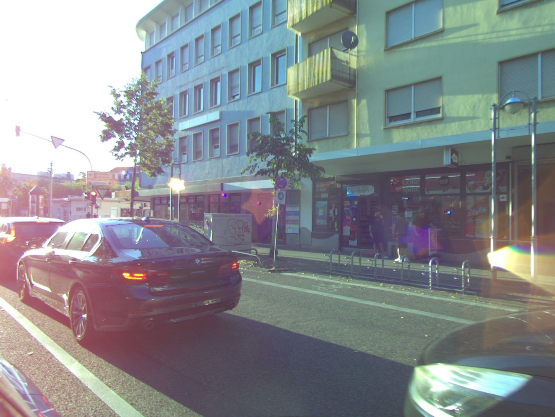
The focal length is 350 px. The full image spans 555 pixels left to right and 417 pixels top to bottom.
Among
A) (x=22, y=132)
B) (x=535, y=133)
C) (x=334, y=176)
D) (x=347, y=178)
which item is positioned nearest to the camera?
(x=535, y=133)

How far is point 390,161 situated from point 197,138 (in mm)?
13948

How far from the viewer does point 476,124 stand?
11206mm

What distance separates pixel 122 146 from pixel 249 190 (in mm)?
7283

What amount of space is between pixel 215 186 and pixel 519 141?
13.4 metres

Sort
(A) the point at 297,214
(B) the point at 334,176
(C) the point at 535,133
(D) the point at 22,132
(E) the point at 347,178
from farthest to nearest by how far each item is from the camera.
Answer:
(D) the point at 22,132
(A) the point at 297,214
(B) the point at 334,176
(E) the point at 347,178
(C) the point at 535,133

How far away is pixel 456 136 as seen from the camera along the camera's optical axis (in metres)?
9.92

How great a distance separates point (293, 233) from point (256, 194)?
417 cm

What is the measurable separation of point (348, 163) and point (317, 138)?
2467mm

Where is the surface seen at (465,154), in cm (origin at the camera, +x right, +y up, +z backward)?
(636, 177, -1140)

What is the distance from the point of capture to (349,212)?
1474 cm

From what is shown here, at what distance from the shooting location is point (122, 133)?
59.9ft

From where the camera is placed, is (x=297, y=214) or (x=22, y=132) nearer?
(x=297, y=214)

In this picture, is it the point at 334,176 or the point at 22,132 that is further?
the point at 22,132

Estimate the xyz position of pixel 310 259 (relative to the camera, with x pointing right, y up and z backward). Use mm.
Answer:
(1238, -1815, -12708)

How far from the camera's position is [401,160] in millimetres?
12977

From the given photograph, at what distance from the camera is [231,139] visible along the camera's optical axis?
2038cm

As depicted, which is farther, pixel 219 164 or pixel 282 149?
pixel 219 164

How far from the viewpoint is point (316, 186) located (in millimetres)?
15824

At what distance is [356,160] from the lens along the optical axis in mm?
13337

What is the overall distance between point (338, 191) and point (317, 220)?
1.75 meters

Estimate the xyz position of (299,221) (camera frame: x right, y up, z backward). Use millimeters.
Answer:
(1060, -613, -16471)

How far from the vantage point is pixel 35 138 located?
20.4 metres
